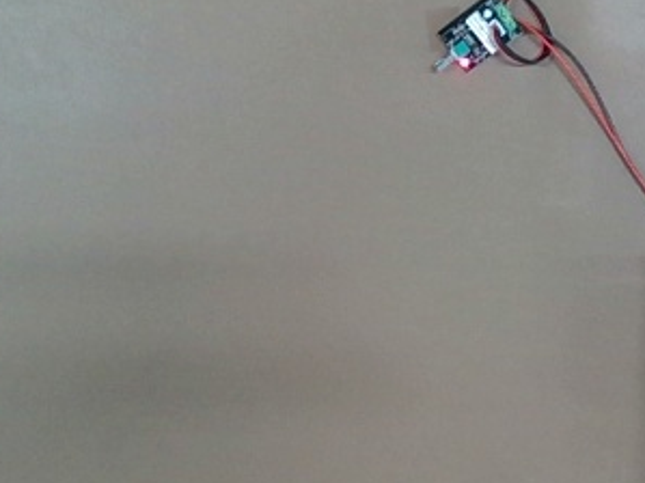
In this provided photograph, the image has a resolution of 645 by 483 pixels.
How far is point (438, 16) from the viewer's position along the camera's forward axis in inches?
23.13

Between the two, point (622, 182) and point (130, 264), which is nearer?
point (622, 182)

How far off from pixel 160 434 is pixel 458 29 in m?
0.38

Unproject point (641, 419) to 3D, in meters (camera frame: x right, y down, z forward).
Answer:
(0.241, 0.135, 0.606)

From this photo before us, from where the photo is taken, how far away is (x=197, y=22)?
2.017 feet

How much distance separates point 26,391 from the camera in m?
0.67

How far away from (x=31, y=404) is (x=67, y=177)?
17.6 centimetres

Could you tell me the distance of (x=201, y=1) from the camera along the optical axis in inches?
24.09

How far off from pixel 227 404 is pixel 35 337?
0.15m

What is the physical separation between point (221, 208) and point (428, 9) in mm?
208

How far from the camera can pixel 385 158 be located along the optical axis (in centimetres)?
60.8

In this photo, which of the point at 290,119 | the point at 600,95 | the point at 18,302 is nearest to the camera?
the point at 600,95

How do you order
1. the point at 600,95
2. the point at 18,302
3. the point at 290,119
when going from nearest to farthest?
the point at 600,95 < the point at 290,119 < the point at 18,302

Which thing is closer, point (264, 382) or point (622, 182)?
point (622, 182)

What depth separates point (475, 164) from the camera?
0.60 metres

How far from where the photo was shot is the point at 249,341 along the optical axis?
64.3 centimetres

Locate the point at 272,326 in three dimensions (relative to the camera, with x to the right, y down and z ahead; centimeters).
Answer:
(-3.4, 6.3, 63.9)

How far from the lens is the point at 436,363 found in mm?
624

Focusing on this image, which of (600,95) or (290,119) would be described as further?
(290,119)

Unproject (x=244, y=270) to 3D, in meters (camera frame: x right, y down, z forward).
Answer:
(-0.055, 0.021, 0.636)

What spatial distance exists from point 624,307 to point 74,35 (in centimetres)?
44.5

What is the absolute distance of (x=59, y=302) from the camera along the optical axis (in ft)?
2.17

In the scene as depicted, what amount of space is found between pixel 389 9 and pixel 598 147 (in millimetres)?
180
